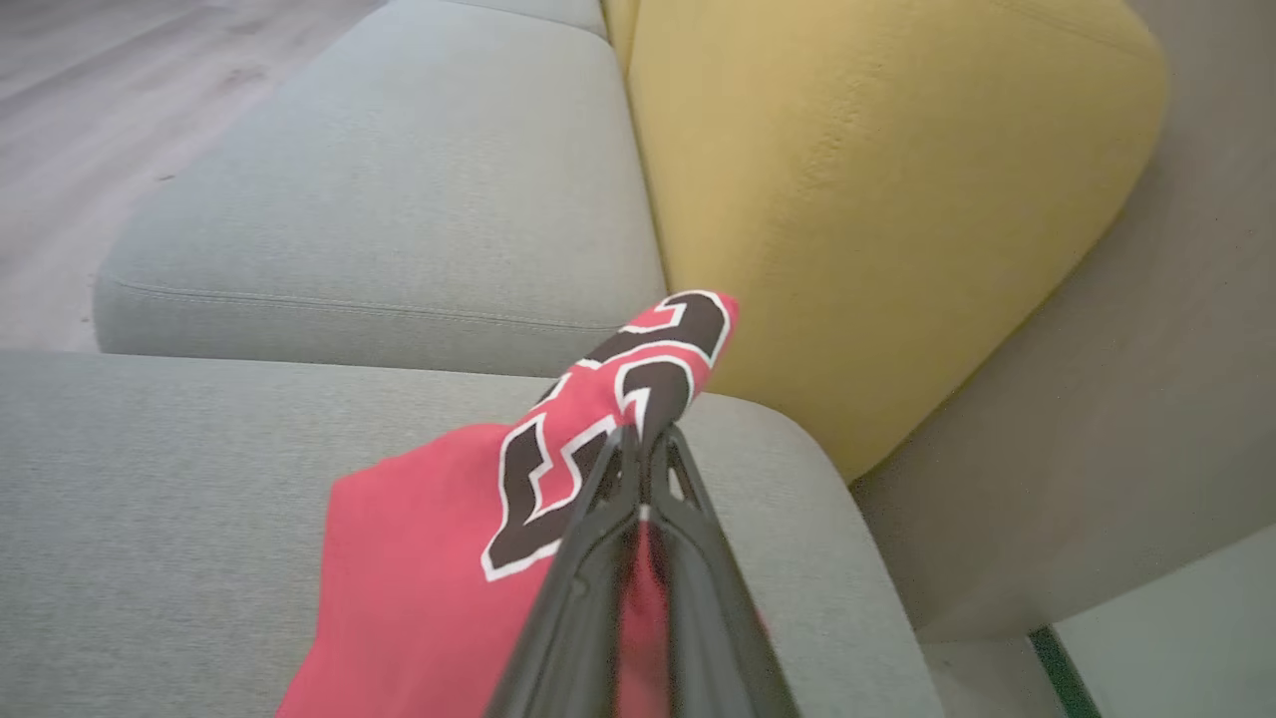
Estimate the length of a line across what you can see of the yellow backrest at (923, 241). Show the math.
Actual size ≈ 41.5 cm
Edges: (660, 241), (1097, 241)
Size in pixels = 1097 − 660 = 437 px
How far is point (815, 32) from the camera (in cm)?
34.3
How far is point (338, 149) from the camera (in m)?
0.568
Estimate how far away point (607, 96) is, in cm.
95.3
